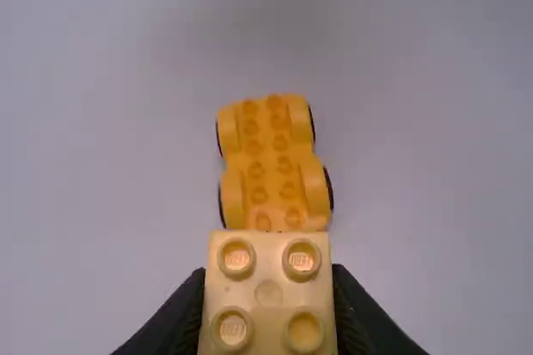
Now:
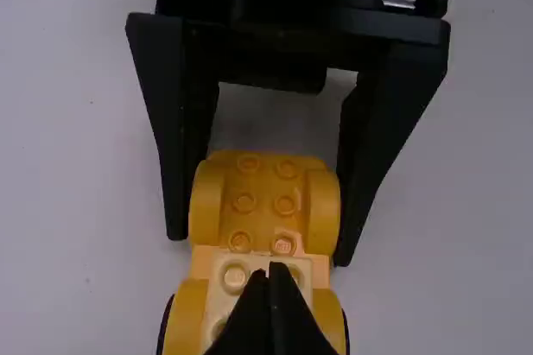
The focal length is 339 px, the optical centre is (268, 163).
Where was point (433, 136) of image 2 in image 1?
[389, 75]
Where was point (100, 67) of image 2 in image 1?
[158, 80]
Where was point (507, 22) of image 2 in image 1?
out of view
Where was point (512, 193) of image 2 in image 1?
[451, 100]
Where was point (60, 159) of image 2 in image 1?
[146, 136]
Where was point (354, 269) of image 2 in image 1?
[344, 162]
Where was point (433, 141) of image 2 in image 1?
[390, 78]
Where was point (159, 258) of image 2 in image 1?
[218, 178]
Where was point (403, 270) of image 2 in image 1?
[378, 158]
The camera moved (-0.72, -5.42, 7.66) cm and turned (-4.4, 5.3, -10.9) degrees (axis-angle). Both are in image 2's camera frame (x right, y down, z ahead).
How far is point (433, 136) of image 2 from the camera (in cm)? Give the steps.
In image 1: (389, 75)
Lens distortion: small
With the camera's turn undone = (389, 75) rotated by (4.4, -5.3, 10.9) degrees = (373, 71)
Disparity in y = 71 - 136 = -65 px
Pixels from centre = 71 - 163 = -92 px
Depth = (focal length * move down - pixels from centre * move ahead) / disparity = (339 * (-5.42) - (-92) * 7.66) / (-65) = (-1837.38 - (-704.72)) / (-65) = -1132.66 / (-65) = 17.4 cm
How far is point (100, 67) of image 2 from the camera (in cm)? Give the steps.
In image 1: (158, 80)
Lens distortion: small
With the camera's turn undone = (158, 80) rotated by (4.4, -5.3, 10.9) degrees = (141, 25)
Disparity in y = 25 - 67 = -42 px
Pixels from centre = 25 - 163 = -138 px
Depth = (focal length * move down - pixels from centre * move ahead) / disparity = (339 * (-5.42) - (-138) * 7.66) / (-42) = (-1837.38 - (-1057.08)) / (-42) = -780.3 / (-42) = 18.6 cm
